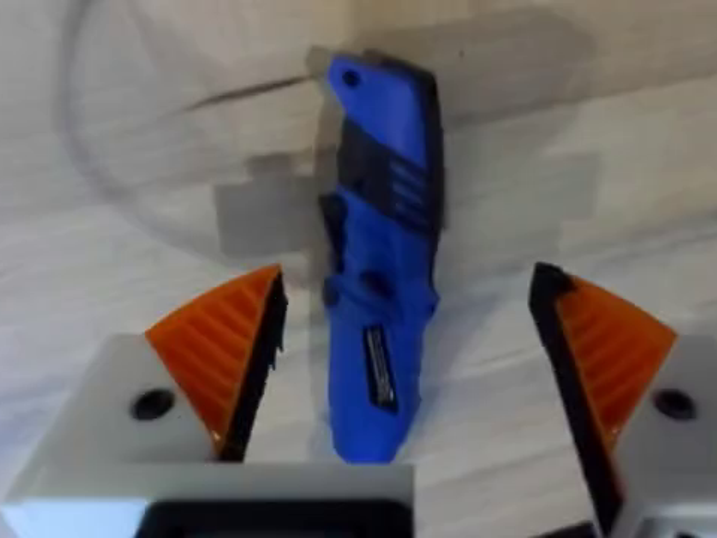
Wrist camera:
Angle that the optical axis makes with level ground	62°
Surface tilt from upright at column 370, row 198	71°
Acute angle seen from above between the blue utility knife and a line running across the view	89°
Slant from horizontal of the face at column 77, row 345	0°
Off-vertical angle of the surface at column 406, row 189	86°
